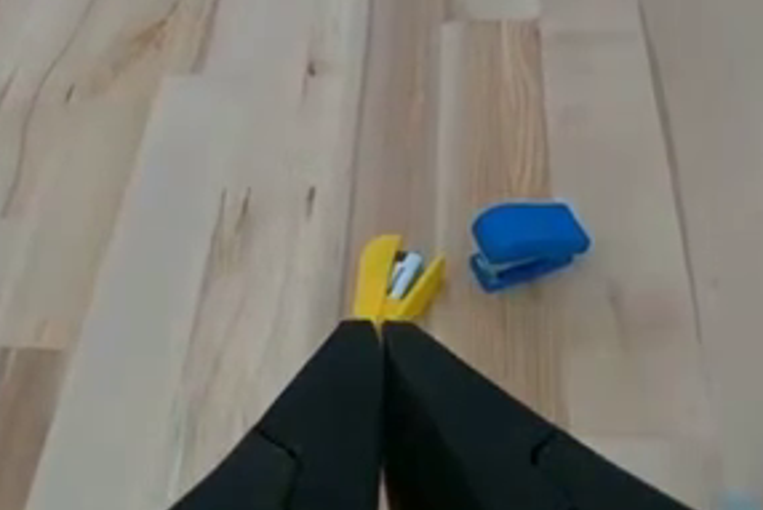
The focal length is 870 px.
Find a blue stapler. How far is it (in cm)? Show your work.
Position in the image: (529, 236)
Opposite edges: (470, 258), (579, 221)
Size in pixels = √((579 − 470)² + (258 − 221)²) = 115 px
Actual size ≈ 4.0 cm
Depth = focal length × actual size / size in pixels = 870 × 4.0 / 115 = 30.3 cm
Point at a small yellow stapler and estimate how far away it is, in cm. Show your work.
Position in the image: (398, 279)
Opposite edges: (359, 272), (433, 293)
Size in pixels = √((433 − 359)² + (293 − 272)²) = 77 px
Actual size ≈ 2.7 cm
Depth = focal length × actual size / size in pixels = 870 × 2.7 / 77 = 30.5 cm
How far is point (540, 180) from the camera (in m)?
0.34
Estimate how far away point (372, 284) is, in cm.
30.1
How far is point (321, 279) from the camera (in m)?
0.33
